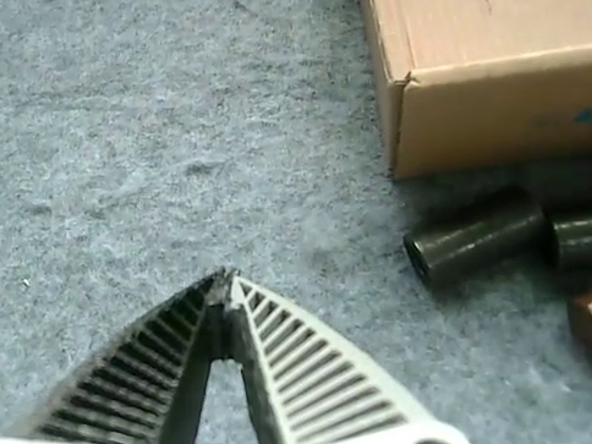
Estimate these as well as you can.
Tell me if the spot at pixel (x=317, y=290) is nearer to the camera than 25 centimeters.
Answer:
Yes
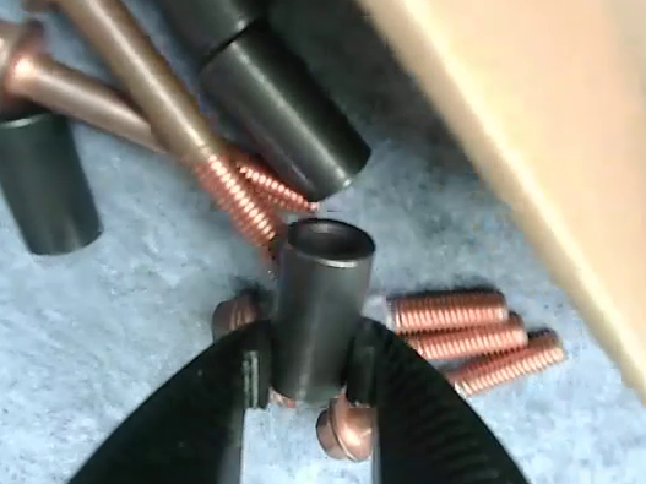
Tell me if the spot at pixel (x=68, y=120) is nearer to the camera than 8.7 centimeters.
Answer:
No
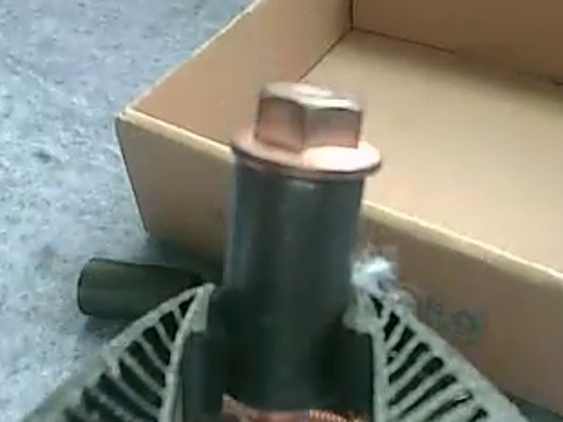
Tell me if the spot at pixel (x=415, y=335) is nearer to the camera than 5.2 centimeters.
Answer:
No
